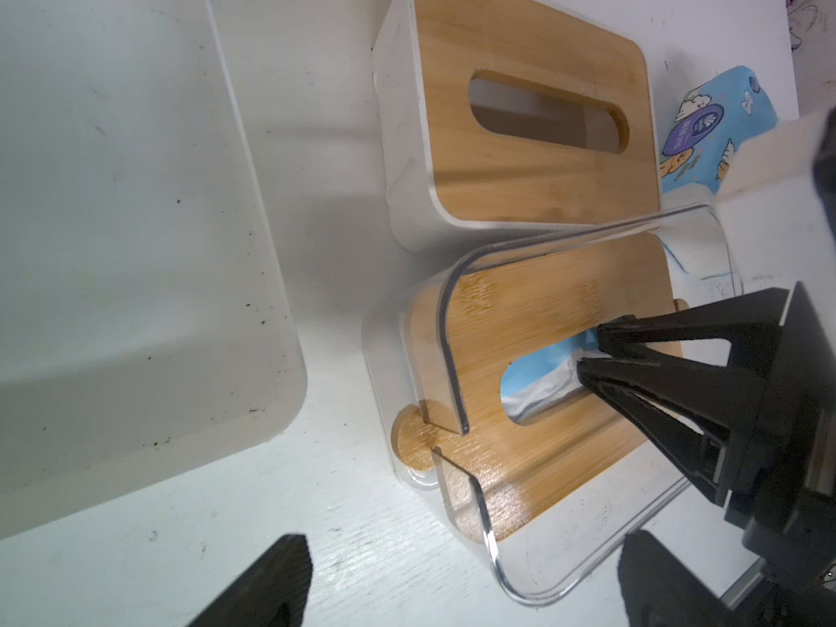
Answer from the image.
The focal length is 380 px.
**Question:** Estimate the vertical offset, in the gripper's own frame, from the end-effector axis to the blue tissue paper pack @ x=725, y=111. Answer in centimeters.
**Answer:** up 10.0 centimeters

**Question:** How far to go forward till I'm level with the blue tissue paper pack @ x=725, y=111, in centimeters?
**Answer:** approx. 28.7 centimeters

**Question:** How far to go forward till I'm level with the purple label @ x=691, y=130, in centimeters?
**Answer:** approx. 29.9 centimeters

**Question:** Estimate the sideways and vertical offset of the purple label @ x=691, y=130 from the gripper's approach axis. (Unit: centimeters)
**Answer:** right 19.1 centimeters, then up 8.7 centimeters

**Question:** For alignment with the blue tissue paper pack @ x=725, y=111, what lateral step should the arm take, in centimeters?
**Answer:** right 20.8 centimeters

